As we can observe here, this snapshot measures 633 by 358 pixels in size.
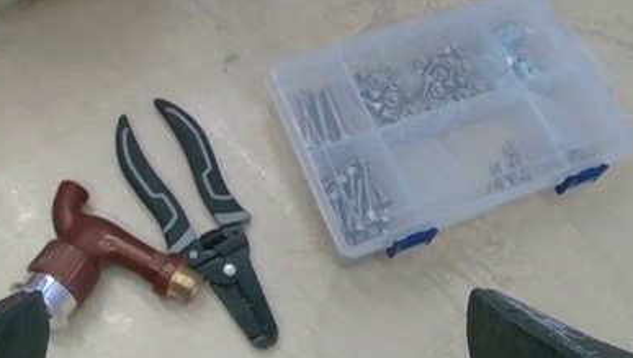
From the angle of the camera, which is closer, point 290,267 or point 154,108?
point 290,267

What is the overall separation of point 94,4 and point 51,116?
0.316ft

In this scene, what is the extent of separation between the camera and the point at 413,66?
1.546 ft

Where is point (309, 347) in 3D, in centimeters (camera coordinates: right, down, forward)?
(-0.5, 9.8, 42.5)

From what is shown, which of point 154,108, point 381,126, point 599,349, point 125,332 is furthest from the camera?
point 154,108

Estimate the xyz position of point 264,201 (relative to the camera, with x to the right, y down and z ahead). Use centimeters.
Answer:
(-3.4, 1.4, 45.7)

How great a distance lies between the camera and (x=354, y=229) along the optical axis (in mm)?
411

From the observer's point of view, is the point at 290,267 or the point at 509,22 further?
the point at 509,22

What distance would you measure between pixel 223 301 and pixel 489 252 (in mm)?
170

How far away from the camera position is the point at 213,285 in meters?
0.43

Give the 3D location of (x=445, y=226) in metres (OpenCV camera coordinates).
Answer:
(0.081, 0.029, 0.463)

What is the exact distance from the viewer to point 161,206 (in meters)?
0.44

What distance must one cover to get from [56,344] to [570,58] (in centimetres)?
37.1

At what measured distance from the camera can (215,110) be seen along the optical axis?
0.48m

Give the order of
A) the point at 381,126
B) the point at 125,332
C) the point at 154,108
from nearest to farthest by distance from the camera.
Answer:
the point at 125,332
the point at 381,126
the point at 154,108

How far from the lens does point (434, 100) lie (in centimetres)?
46.9

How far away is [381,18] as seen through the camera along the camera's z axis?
525 millimetres

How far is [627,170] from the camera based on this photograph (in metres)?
0.49

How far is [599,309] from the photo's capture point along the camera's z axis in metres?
0.45

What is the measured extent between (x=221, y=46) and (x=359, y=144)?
13.4cm

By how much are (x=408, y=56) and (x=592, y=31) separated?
0.537 ft

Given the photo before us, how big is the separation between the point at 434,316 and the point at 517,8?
0.22 metres
